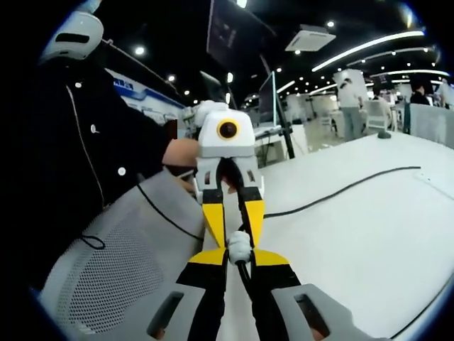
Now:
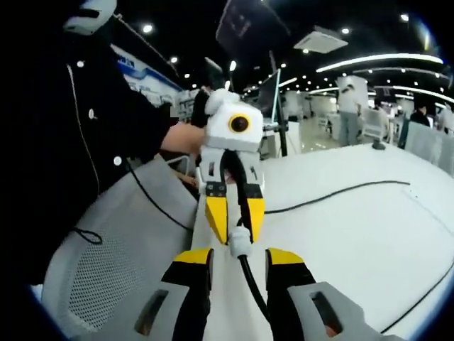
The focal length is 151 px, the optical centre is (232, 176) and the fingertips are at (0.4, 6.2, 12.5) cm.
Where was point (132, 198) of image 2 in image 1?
[139, 210]
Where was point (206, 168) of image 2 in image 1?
[202, 178]
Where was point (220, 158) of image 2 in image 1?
[216, 166]
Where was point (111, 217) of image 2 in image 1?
[118, 227]
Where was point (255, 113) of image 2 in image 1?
[242, 116]
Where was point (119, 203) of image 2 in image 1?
[126, 214]
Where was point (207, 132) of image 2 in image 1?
[199, 142]
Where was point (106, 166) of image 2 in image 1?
[111, 180]
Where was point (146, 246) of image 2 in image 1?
[155, 255]
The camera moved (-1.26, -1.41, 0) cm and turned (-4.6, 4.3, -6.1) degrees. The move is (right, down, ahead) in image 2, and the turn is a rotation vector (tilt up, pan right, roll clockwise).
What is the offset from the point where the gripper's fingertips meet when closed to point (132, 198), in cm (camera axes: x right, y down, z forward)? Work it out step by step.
Same point in image 1: (139, 210)
Lens distortion: too large to triangulate
Estimated depth: about 22.6 cm
Right of the camera: about -18.1 cm
Down from the camera: about 4.0 cm
From the fingertips = (right, down, depth) - fingertips = (-18.1, 4.0, 22.6) - (0.4, 6.2, 12.5) = (-18.5, -2.2, 10.1) cm
Is that point where the fingertips would close? no
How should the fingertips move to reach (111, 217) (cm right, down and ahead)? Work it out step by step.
Same point in image 1: (118, 227)
Lens distortion: too large to triangulate
Estimated depth: about 16.7 cm
Right of the camera: about -18.5 cm
Down from the camera: about 6.2 cm
From the fingertips = (right, down, depth) - fingertips = (-18.5, 6.2, 16.7) - (0.4, 6.2, 12.5) = (-18.9, 0.0, 4.2) cm
Is that point where the fingertips would close? no
